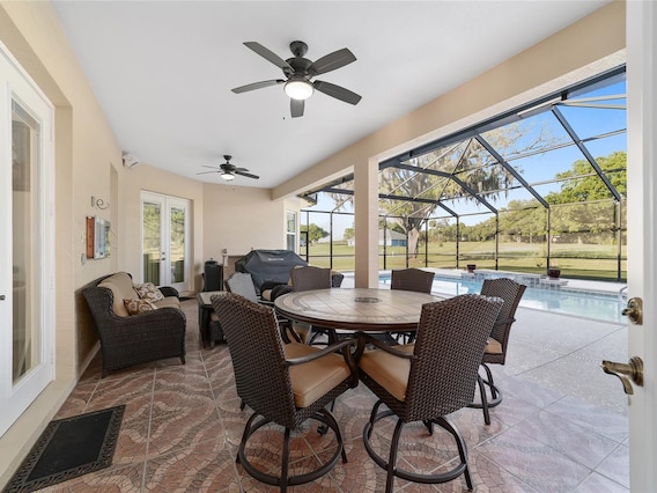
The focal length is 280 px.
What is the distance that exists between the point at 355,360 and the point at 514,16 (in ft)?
8.84

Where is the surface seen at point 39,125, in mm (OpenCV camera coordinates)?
(-2287, -959, 2306)

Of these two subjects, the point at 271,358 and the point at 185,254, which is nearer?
the point at 271,358

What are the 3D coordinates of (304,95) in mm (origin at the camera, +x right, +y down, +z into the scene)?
(-200, -1296, 2447)

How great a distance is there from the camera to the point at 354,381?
5.76 feet

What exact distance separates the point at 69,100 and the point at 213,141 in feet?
7.32

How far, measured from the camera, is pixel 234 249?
8020 mm

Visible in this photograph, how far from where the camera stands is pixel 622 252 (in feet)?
23.0

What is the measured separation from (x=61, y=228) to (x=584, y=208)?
10.5m

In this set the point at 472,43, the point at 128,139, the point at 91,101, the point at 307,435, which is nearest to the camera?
the point at 307,435

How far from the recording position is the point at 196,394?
2.43 m

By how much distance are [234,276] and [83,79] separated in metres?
2.44

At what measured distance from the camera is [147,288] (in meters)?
4.03

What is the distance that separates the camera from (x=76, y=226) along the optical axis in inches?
104

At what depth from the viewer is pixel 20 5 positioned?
1.65 meters

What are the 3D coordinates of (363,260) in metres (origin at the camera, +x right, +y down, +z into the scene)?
(0.54, 0.22, 4.31)

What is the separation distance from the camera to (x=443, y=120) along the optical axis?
3131 mm

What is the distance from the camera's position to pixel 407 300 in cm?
248

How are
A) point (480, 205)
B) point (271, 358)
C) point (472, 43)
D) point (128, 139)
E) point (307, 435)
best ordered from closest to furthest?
point (271, 358)
point (307, 435)
point (472, 43)
point (128, 139)
point (480, 205)

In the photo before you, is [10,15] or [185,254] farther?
[185,254]

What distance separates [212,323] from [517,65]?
13.5 feet

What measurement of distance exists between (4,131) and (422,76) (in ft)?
10.6

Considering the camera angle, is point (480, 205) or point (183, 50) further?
point (480, 205)
